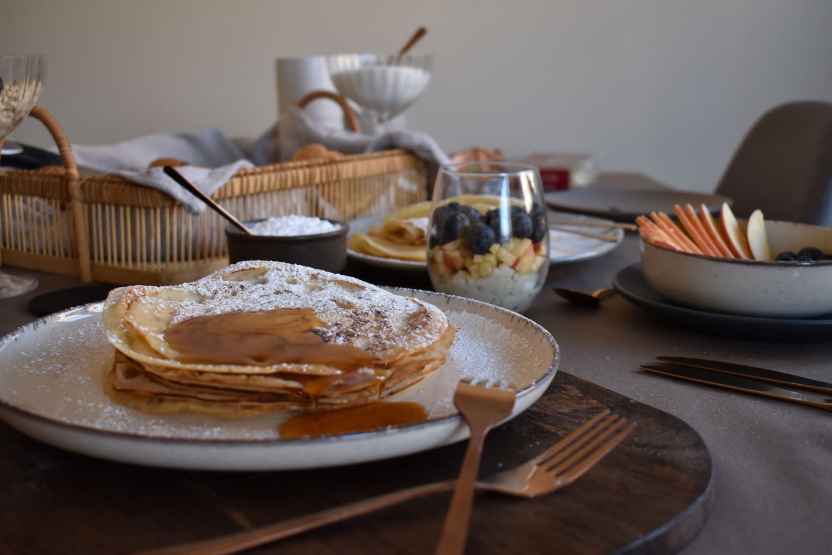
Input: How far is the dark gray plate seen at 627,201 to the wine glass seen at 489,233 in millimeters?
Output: about 508 millimetres
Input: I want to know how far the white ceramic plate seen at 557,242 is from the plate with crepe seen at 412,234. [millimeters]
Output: about 156 millimetres
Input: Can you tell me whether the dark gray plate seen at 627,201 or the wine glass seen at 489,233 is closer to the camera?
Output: the wine glass
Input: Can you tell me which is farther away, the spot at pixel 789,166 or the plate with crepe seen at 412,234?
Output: the spot at pixel 789,166
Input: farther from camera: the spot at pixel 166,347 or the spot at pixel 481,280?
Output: the spot at pixel 481,280
